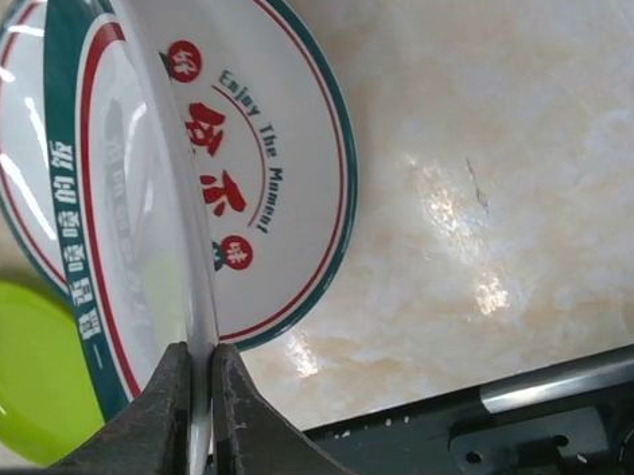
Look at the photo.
What depth would a depth sensor at the camera report for the spot at pixel x=11, y=250?
approx. 34.4 cm
What depth would a depth sensor at the camera report for the spot at pixel x=607, y=58?
approx. 23.2 cm
What depth would a depth sensor at the camera report for the spot at pixel x=539, y=404?
approx. 28.6 cm
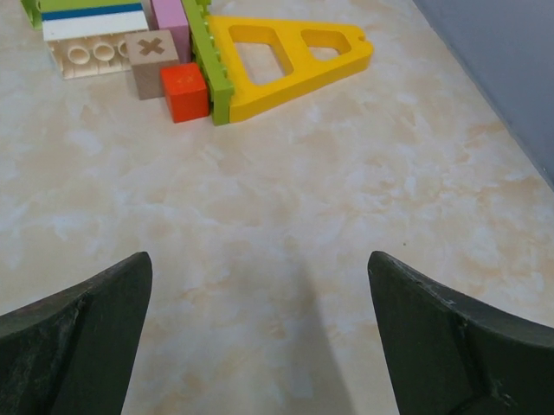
What depth would a depth sensor at the camera report for the spot at pixel x=523, y=334?
approx. 7.4 cm
What depth would a depth sensor at the camera report for the spot at pixel x=544, y=143?
approx. 29.9 cm
What depth would a depth sensor at the camera report for the spot at pixel x=353, y=375?
approx. 18.3 cm
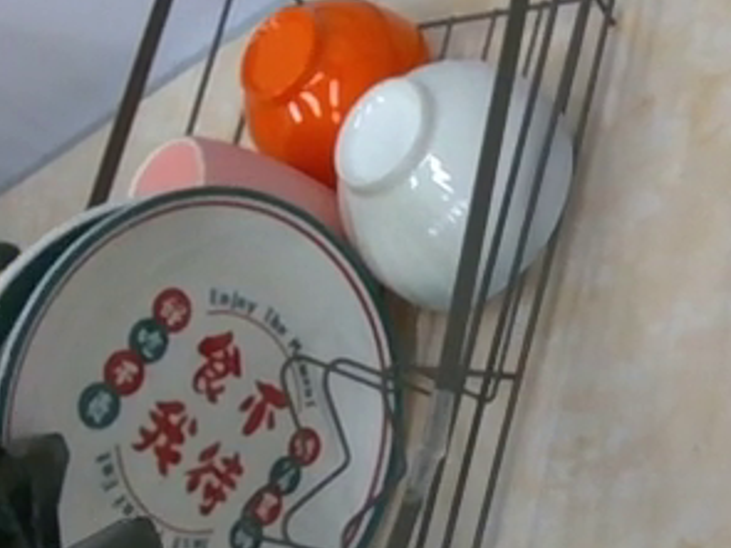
What depth would a depth sensor at the camera report for the spot at pixel x=174, y=296?
approx. 45.7 cm
What depth would a depth sensor at the camera report for the spot at pixel x=571, y=531?
approx. 44.7 cm
What depth would a depth sensor at the camera report for the spot at pixel x=652, y=102?
approx. 50.4 cm
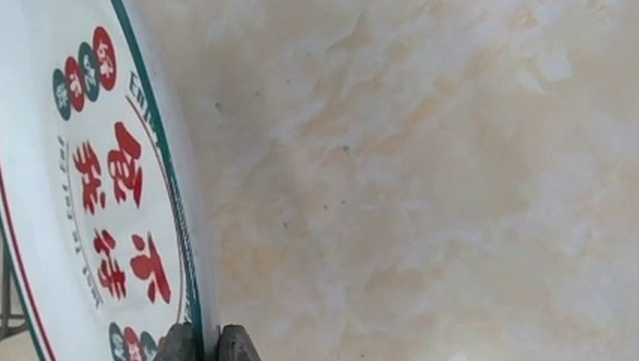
What depth would a depth sensor at the camera report for the spot at pixel x=347, y=348?
approx. 33.9 cm
What depth would a depth sensor at the camera report for the spot at pixel x=30, y=184?
approx. 24.9 cm
What depth would a depth sensor at the camera report for the spot at pixel x=603, y=47?
approx. 31.8 cm
